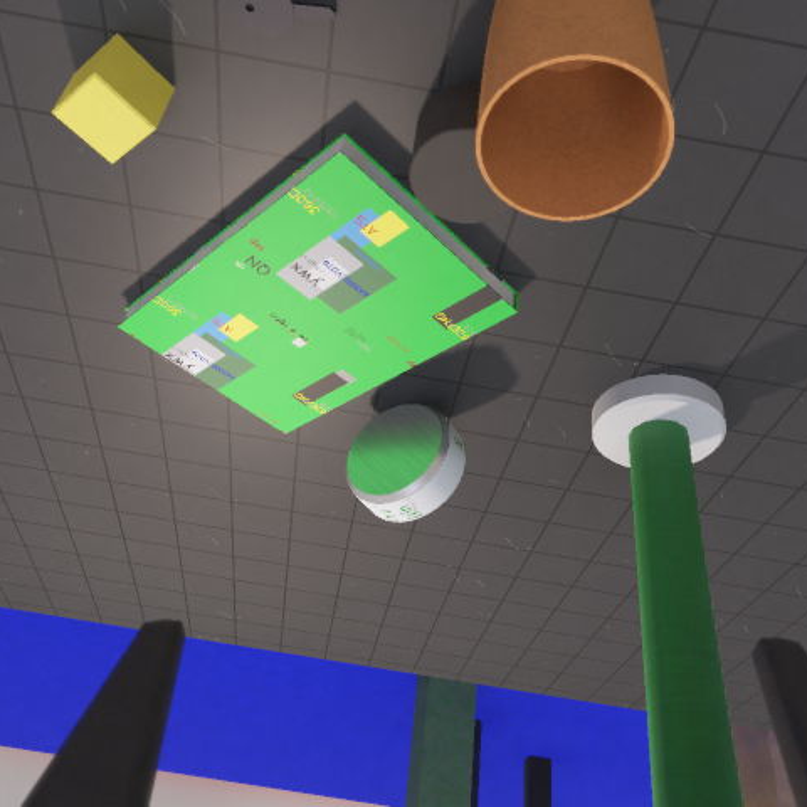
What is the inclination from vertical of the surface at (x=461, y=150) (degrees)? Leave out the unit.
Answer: 90
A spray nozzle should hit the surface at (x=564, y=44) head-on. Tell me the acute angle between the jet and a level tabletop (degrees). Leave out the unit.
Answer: 0
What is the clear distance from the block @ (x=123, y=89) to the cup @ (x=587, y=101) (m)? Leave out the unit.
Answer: 0.166
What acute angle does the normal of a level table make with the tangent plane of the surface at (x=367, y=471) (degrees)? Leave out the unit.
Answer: 0
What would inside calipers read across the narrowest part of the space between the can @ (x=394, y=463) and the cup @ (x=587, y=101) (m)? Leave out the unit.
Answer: 0.253
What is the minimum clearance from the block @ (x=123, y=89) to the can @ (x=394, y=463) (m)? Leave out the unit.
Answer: 0.270
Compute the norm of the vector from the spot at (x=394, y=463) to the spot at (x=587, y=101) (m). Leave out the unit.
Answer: 0.287
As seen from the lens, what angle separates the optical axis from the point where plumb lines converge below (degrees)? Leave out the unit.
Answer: 53
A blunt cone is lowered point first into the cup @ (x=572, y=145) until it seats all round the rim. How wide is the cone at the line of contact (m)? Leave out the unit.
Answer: 0.069
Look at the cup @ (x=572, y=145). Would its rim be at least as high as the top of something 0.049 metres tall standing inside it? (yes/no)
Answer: yes
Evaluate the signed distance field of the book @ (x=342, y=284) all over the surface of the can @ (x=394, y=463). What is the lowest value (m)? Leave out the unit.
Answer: 0.028
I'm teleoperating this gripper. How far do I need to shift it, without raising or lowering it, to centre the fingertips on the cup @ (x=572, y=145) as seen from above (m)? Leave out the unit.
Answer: 0.084
